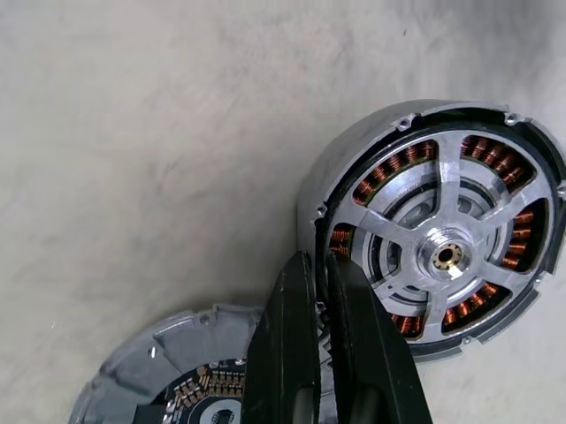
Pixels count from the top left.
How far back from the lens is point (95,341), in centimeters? Close to 10.7 centimeters.
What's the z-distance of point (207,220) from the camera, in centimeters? Depth: 11.6 centimeters.
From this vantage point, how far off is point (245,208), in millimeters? Depth: 120 millimeters.
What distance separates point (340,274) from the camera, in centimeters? About 8.3 centimeters.
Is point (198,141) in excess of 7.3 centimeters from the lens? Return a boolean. True
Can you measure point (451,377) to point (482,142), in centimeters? roughly 11.4 centimeters
